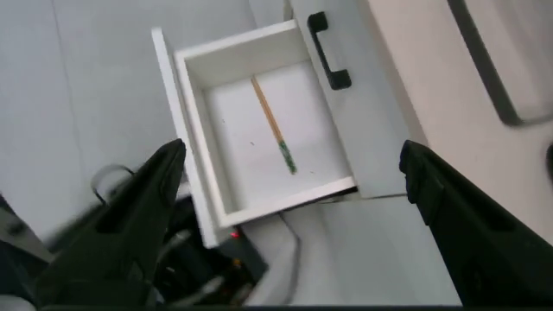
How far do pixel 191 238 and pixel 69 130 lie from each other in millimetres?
679

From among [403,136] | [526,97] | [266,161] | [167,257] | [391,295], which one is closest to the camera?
[526,97]

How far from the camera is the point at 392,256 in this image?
0.348 metres

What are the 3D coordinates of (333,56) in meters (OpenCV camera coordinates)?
(0.071, -0.120, 0.335)

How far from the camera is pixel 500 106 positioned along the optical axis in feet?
0.596

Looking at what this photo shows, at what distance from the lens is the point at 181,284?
0.705 m

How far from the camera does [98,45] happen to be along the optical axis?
1.060 meters

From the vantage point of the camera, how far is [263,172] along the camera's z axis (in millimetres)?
595

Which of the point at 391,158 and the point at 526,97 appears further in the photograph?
the point at 391,158

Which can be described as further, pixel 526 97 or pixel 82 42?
pixel 82 42

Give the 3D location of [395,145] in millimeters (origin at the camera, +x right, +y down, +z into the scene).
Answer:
(109, -10, 253)

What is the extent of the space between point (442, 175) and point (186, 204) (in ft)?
2.359

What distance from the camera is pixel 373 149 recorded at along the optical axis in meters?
0.308

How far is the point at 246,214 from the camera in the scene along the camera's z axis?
1.484 ft

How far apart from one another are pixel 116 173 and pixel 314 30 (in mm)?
906

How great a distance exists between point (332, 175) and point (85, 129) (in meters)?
0.929

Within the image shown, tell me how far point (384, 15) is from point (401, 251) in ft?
0.808

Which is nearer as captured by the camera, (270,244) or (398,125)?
(398,125)

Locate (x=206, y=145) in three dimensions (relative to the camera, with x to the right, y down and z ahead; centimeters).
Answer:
(-11.6, -1.8, 47.5)

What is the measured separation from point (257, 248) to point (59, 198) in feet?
2.545

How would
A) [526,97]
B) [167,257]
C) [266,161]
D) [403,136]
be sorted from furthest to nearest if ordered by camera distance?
[167,257], [266,161], [403,136], [526,97]

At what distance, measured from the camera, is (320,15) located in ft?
1.074

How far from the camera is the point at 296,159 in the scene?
590mm
